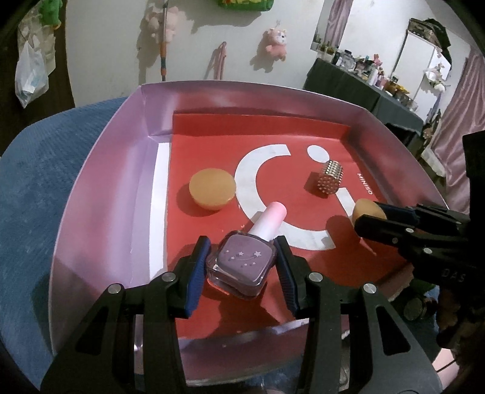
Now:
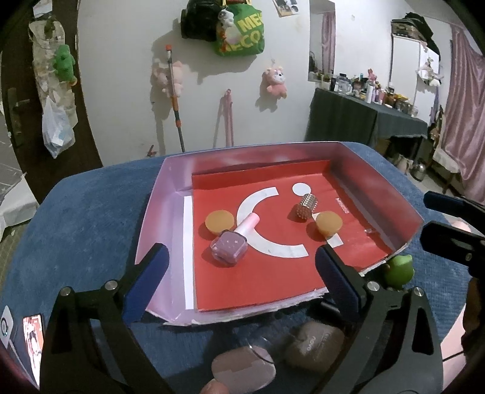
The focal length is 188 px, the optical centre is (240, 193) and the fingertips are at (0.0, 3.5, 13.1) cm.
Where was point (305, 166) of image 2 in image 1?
[321, 126]
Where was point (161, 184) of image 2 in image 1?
[128, 120]
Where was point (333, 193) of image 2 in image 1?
[354, 166]
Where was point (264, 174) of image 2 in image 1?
[271, 126]
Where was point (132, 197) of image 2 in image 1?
[92, 143]
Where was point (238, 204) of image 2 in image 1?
[237, 159]
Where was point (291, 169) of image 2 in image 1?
[305, 127]
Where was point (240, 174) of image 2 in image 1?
[241, 120]
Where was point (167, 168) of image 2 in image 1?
[140, 100]
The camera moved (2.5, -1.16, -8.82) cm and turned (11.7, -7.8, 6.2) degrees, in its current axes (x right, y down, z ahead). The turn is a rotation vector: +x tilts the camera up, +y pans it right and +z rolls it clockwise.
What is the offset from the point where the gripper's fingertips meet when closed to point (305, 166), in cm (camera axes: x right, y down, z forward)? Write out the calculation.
In image 1: (321, 126)
Lens distortion: too large to triangulate
Depth ~ 32.5 cm
Right of the camera ~ 11.7 cm
Down from the camera ~ -5.0 cm
Offset = (right, down, depth) - fingertips = (11.7, -5.0, 32.5) - (0.0, 3.5, 13.1) = (11.7, -8.5, 19.4) cm
Between the fingers? no
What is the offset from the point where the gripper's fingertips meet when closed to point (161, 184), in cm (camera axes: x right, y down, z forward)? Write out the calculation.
In image 1: (128, 120)
Lens distortion: too large to triangulate
Depth ~ 24.1 cm
Right of the camera ~ -10.9 cm
Down from the camera ~ -1.3 cm
Offset = (right, down, depth) - fingertips = (-10.9, -1.3, 24.1) - (0.0, 3.5, 13.1) = (-10.9, -4.8, 11.0) cm
Between the fingers? no
